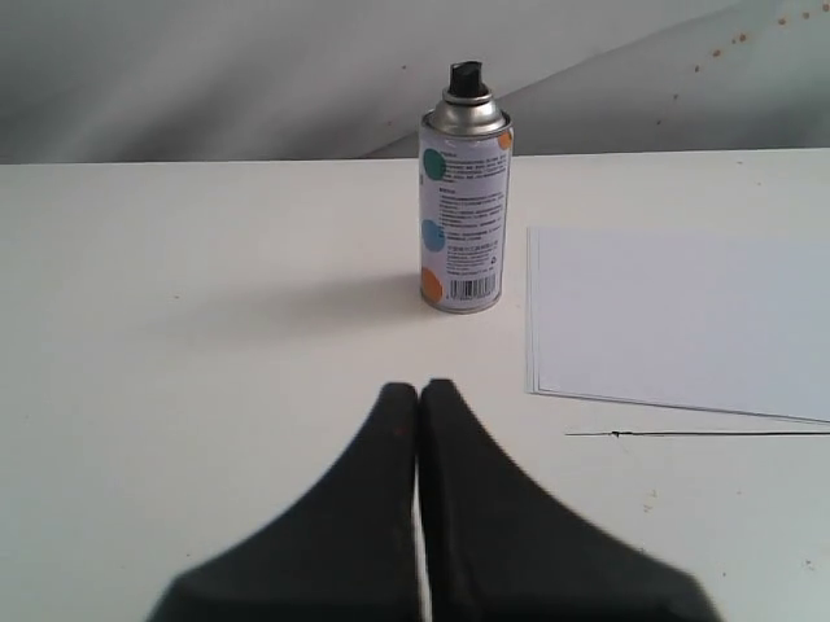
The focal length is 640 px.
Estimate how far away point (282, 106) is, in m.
0.761
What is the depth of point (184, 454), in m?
0.353
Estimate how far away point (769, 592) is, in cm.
28.1
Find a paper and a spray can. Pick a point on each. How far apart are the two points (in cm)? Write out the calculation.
Paper: pixel (681, 323), depth ≈ 44.2 cm
Spray can: pixel (466, 214), depth ≈ 40.9 cm
Difference in the image plane ≈ 16.7 cm
Depth difference = 44.2 − 40.9 = 3.3 cm
Distance = √(difference in the image plane² + depth difference²) = √(16.7² + 3.3²) = 17.0 cm
